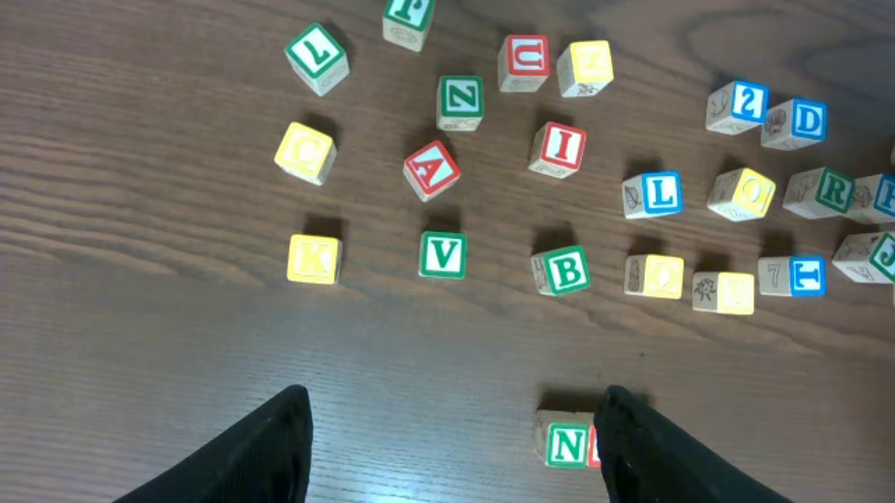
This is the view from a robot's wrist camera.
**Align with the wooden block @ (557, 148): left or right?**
Right.

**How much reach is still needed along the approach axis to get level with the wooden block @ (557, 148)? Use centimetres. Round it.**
Approximately 25 cm.

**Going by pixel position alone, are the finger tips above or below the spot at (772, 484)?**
Above.

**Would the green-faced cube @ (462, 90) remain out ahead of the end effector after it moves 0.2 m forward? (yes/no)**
Yes.

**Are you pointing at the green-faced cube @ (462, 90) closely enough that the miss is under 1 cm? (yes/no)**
No.

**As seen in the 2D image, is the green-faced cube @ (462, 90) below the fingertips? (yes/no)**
No.

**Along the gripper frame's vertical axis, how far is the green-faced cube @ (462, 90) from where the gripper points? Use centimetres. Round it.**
Up 3 cm.

